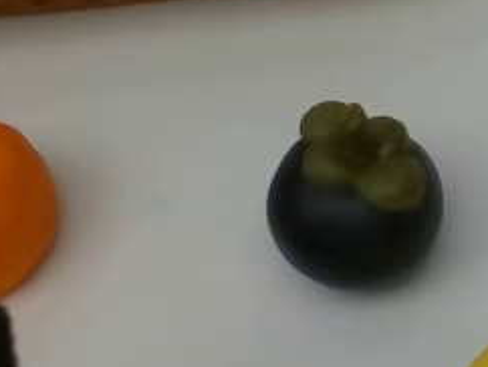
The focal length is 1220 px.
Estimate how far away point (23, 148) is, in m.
0.47
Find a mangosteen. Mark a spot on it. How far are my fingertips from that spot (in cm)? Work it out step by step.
Where the fingertips would meet: at (439, 346), depth ~ 12.0 cm
Mangosteen: at (353, 204), depth ~ 41.1 cm
Forward = object depth - fingertip depth = 41.1 - 12.0 = 29.1 cm
Right of the fingertips ~ -2.3 cm
Down from the fingertips ~ 2.5 cm
Distance = sqrt(forward**2 + right**2 + down**2) = sqrt(29.1**2 + (-2.3)**2 + 2.5**2) = 29.3 cm
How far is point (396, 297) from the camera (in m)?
0.44
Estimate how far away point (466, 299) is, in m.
0.44
